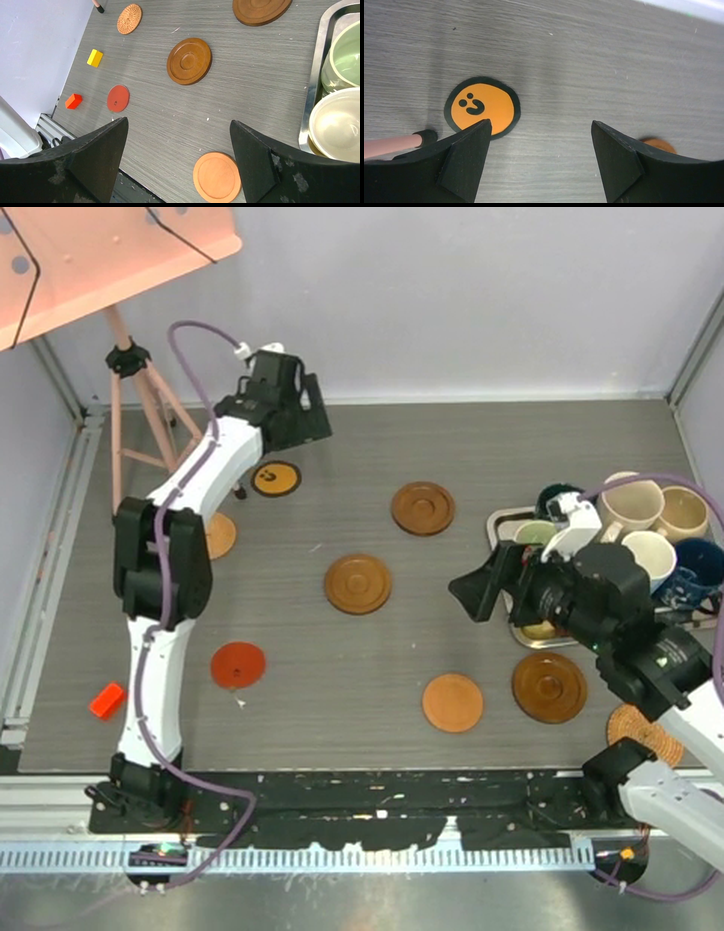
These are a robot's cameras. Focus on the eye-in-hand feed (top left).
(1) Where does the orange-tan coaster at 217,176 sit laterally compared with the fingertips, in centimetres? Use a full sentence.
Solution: In the left-right direction, the orange-tan coaster at 217,176 is displaced from the claw by 6.8 centimetres right.
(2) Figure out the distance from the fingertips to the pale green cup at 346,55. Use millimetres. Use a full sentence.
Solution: From the fingertips, the distance to the pale green cup at 346,55 comes to 272 millimetres.
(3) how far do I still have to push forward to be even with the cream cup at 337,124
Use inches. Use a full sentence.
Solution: In the gripper's forward direction, the gap from the tips to the cream cup at 337,124 measures 2.3 inches.
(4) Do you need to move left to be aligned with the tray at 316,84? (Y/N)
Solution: N
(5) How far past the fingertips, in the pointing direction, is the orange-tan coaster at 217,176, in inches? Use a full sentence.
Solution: In the gripper's forward direction, the gap from the tips to the orange-tan coaster at 217,176 measures 0.9 inches.
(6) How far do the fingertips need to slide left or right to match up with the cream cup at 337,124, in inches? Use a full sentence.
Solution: The left-right offset of the cream cup at 337,124 with respect to the end effector is 9.0 inches right.
